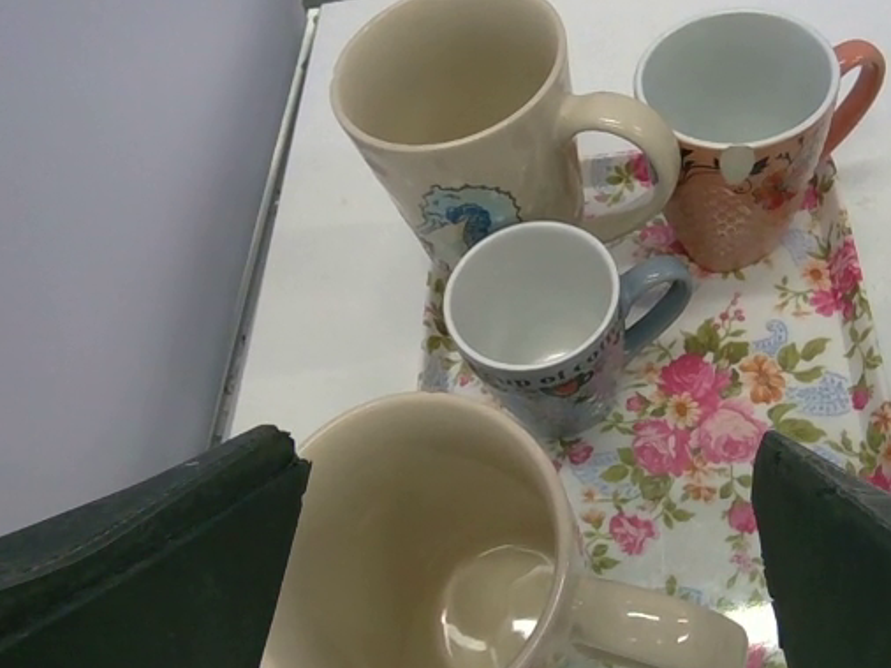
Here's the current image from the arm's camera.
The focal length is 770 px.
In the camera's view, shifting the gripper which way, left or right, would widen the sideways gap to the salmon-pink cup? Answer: left
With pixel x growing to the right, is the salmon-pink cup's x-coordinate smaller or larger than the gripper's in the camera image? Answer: larger
